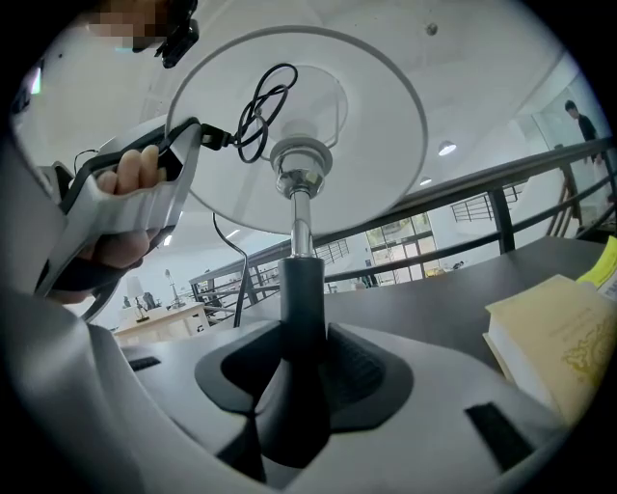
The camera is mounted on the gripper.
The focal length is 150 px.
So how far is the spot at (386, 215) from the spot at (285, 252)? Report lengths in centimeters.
52.6 centimeters

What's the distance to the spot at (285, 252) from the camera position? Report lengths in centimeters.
78.9 centimeters

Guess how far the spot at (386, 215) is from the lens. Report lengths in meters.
0.499 meters

